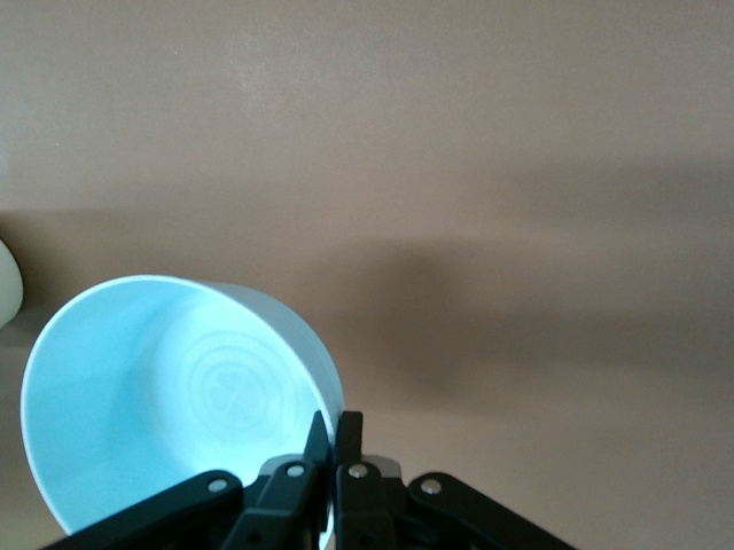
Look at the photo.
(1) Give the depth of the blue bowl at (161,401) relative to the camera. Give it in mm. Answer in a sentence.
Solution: The blue bowl at (161,401) lies at roughly 196 mm from the camera.
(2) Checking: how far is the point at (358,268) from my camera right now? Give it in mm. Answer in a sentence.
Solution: The z-distance from the camera to the point at (358,268) is 291 mm.
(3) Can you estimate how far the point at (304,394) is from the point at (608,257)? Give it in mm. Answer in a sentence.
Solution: A string stretched from the point at (608,257) to the point at (304,394) would measure 188 mm.
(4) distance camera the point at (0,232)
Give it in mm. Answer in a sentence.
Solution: Measured from the camera, the point at (0,232) is 352 mm away.
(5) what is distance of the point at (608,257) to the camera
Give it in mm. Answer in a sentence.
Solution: The range from the camera to the point at (608,257) is 254 mm.
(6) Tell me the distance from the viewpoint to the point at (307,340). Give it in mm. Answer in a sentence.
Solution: Seen from the camera, the point at (307,340) lies at a depth of 156 mm.
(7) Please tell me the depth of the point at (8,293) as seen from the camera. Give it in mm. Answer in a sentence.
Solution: The camera's distance to the point at (8,293) comes out to 351 mm.
